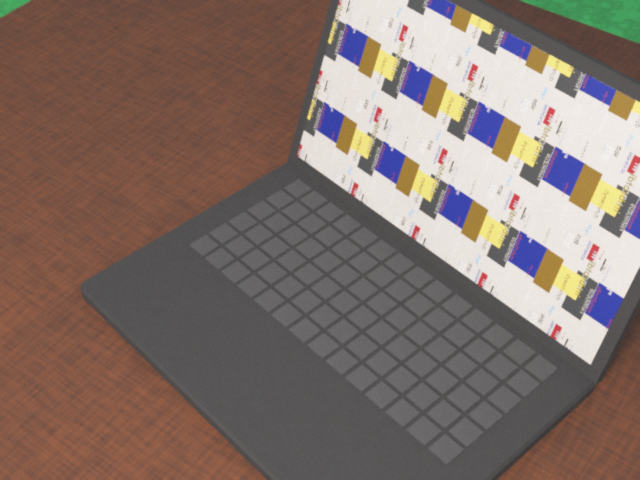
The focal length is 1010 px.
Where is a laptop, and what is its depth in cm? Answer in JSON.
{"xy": [406, 255], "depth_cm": 76.0}
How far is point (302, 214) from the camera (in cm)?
79.1
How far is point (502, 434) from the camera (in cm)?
64.7
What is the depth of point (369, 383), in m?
0.67
